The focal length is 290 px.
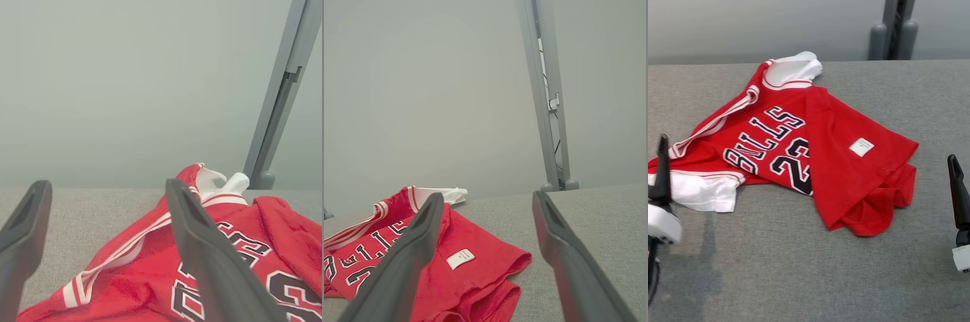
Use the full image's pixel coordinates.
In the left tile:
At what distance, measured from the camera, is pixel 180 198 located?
3.76 inches

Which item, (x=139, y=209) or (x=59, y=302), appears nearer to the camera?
(x=59, y=302)

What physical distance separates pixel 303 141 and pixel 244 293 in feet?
2.494

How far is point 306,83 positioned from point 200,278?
0.703 meters

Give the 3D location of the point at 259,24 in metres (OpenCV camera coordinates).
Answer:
(0.189, -0.265, 0.599)

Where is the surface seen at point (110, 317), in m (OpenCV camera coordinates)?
(-0.040, 0.125, 0.223)

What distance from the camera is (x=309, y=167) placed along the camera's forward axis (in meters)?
0.790

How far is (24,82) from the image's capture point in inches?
21.50

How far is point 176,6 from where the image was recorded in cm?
54.8

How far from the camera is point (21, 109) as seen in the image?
0.570 metres

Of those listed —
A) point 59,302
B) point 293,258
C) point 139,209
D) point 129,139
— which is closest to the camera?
point 59,302

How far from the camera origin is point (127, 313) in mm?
228

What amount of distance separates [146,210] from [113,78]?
32.0 centimetres

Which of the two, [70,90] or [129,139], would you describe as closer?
[70,90]

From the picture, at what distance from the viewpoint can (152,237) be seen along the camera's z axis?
0.964ft

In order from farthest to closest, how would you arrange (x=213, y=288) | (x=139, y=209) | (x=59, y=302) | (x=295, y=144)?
(x=295, y=144) → (x=139, y=209) → (x=59, y=302) → (x=213, y=288)

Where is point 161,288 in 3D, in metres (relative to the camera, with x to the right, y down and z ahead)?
(0.000, 0.101, 0.228)

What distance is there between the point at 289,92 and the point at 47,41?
523mm

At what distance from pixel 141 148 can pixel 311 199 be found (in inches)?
13.81

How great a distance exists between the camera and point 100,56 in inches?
21.98

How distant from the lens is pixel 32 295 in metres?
0.236

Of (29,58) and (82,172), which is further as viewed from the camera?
(82,172)

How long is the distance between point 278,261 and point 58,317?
213mm
